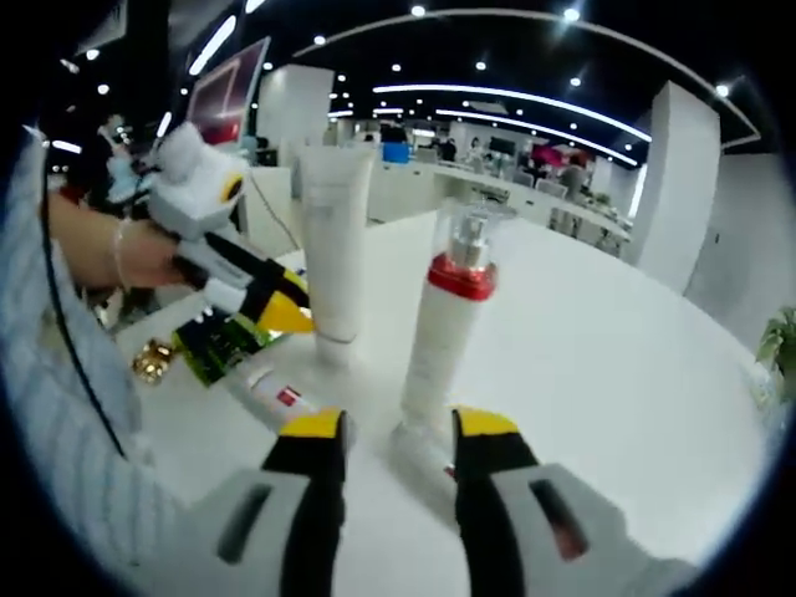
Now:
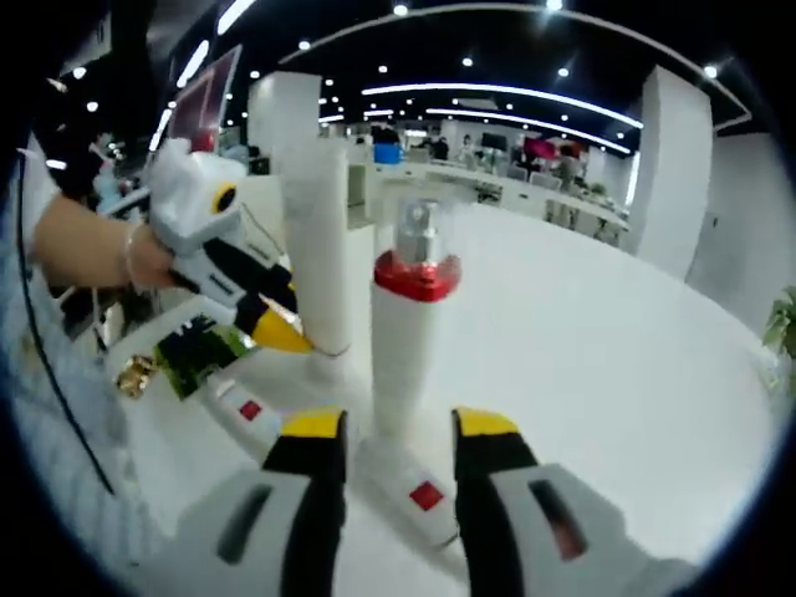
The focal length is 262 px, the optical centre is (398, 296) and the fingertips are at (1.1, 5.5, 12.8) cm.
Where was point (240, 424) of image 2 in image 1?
[276, 410]
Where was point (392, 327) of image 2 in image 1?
[437, 321]
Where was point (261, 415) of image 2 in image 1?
[300, 401]
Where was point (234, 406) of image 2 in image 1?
[270, 392]
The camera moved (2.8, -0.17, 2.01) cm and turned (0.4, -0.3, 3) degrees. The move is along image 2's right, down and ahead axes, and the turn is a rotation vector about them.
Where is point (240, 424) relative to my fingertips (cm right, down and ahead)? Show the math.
Same point in image 1: (276, 410)
Lens distortion: too large to triangulate
Depth ≈ 14.5 cm
Right of the camera ≈ -11.3 cm
Down from the camera ≈ 9.1 cm
From the fingertips = (right, down, depth) - fingertips = (-11.3, 9.1, 14.5) - (1.1, 5.5, 12.8) = (-12.4, 3.6, 1.7) cm
Between the fingers? no
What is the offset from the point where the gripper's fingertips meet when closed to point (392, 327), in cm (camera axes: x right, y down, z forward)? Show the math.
Same point in image 1: (437, 321)
Lens distortion: small
Without the rotation = (437, 321) rotated by (-0.4, 0.3, -3) degrees = (440, 321)
Parallax in x = 440 - 392 = 48 px
Pixels from centre = 440 - 398 = 42 px
Depth = (focal length × move right - pixels from centre × move ahead) / parallax = (262 × 2.8 - 42 × 2.01) / 48 = (733.6 - 84.42) / 48 = 649.18 / 48 = 13.5 cm
Right of the camera = (x - centre x) × depth / focal length = (392 - 398) × 13.5 / 262 = -0.3 cm
Down from the camera = (y - centre y) × depth / focal length = (327 - 296) × 13.5 / 262 = 1.6 cm
From the fingertips = (right, down, depth) - fingertips = (-0.3, 1.6, 13.5) - (1.1, 5.5, 12.8) = (-1.4, -3.9, 0.7) cm
Between the fingers? no
